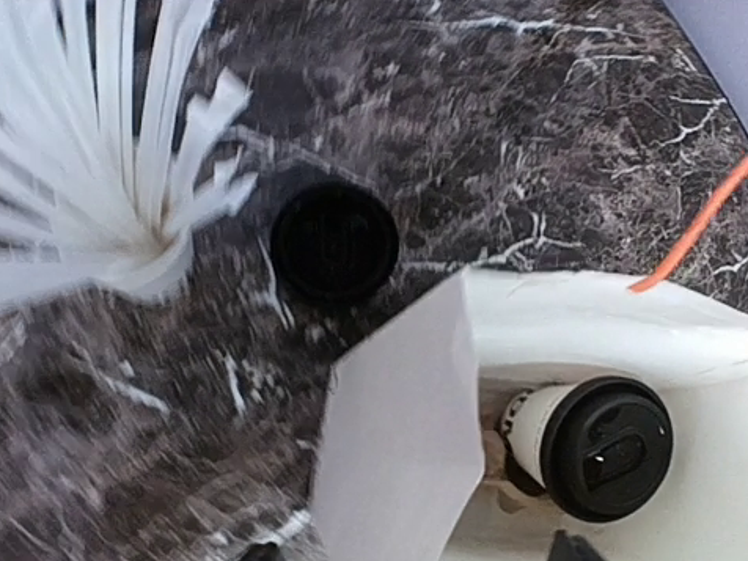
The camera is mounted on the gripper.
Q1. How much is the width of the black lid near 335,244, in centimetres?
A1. 9.0 centimetres

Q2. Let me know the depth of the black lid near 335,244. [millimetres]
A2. I'd estimate 389 millimetres.

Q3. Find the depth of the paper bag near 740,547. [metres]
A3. Roughly 0.216 metres.

